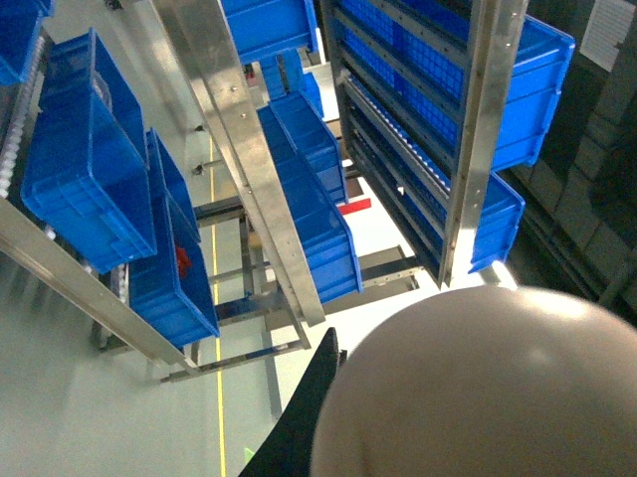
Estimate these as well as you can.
Where along the depth axis is point (519, 381), counting from the camera (cm)? A rough figure will do. Answer in JSON.
=> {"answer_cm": 6}
Report the depth value at point (62, 279). (Unit: cm) A rough figure will do. Answer in JSON.
=> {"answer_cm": 96}
Point (447, 140) is it farther from camera than point (354, 88)? Answer in JSON.
=> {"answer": false}
What depth does the camera see point (86, 48) at (cm)? A rough figure will do. Answer in JSON.
=> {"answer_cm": 136}
Tell me the distance from the viewpoint to point (347, 283). (Unit: cm) A rough figure will do. Answer in JSON.
=> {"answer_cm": 133}
Compute the depth of point (7, 112) in camera coordinates. (Unit: cm) A rough figure will do. Answer in JSON.
=> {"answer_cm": 98}
